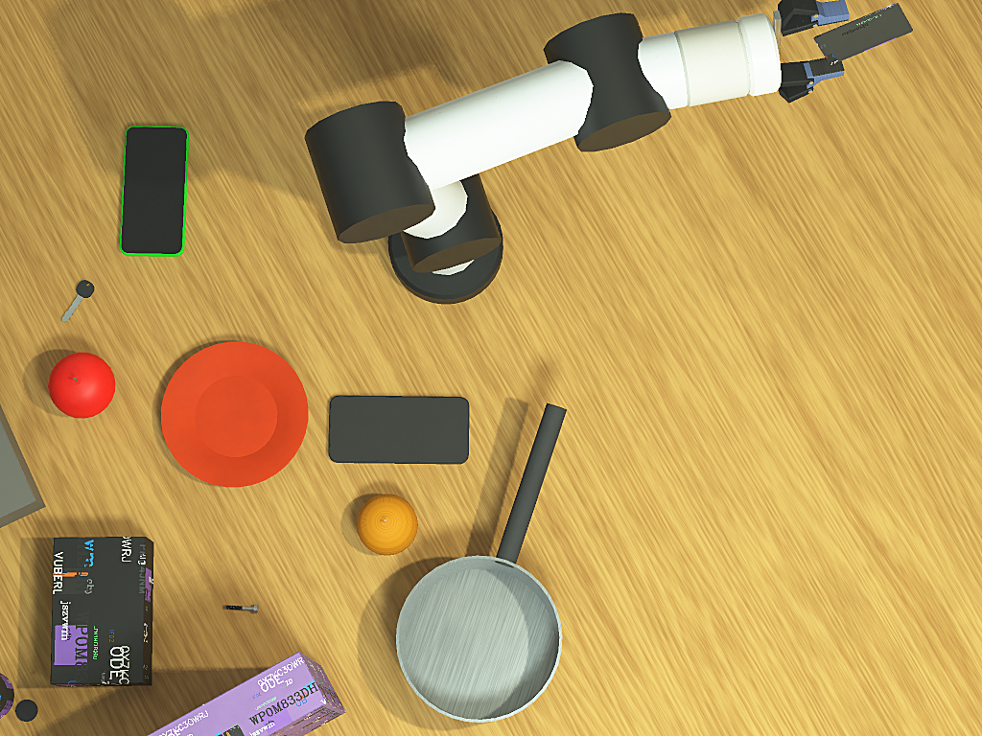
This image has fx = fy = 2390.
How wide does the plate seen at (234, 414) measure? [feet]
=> 0.5 ft
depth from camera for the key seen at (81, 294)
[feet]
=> 8.5 ft
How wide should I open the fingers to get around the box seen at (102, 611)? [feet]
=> 0.3 ft
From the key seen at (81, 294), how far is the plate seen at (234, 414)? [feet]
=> 0.7 ft
